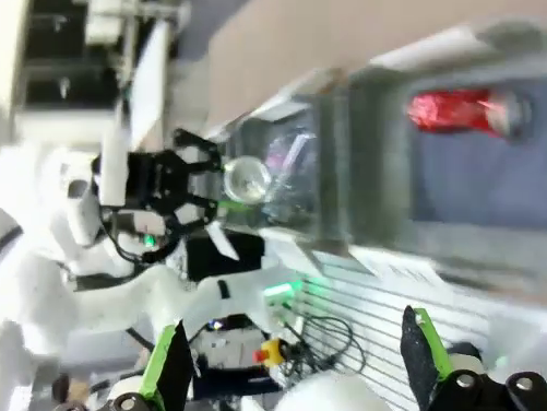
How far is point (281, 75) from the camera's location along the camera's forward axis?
0.821 metres

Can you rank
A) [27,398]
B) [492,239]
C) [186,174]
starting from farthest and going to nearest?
[27,398]
[186,174]
[492,239]

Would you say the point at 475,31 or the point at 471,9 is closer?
the point at 475,31

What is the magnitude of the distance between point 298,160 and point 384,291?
1.004 ft

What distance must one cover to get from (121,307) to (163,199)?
0.490m

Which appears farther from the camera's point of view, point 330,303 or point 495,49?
point 330,303

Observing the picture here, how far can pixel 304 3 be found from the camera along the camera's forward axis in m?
0.726

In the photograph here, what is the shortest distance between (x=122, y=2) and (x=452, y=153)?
5.263 m

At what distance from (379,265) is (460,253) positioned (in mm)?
96

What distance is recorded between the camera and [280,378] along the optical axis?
1202 millimetres

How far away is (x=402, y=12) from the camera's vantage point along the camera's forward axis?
49.9cm

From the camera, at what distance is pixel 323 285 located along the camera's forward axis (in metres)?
0.935

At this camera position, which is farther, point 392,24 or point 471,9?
point 392,24

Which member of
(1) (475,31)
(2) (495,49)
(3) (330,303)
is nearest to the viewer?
(1) (475,31)

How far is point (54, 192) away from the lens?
1.425 ft

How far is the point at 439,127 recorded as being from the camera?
414 millimetres

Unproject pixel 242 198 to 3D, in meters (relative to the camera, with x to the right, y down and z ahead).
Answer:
(-0.037, -0.009, 0.481)

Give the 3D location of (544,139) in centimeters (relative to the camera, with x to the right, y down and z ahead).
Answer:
(26.5, -6.9, 32.5)

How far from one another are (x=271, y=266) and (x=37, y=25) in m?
5.218

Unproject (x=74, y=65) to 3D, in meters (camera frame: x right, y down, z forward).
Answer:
(-2.750, -1.986, 4.841)

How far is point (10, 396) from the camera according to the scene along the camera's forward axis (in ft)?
11.486

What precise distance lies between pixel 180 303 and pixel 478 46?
863mm

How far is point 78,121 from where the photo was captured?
524.6 centimetres
